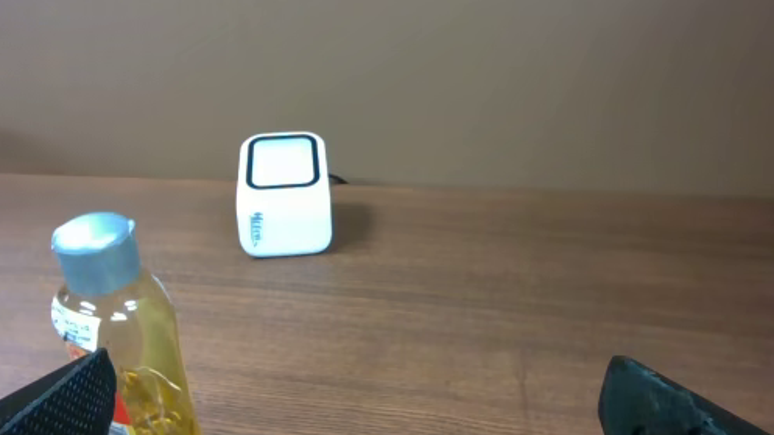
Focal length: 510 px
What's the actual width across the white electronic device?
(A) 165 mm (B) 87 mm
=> B
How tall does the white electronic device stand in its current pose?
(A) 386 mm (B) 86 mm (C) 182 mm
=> B
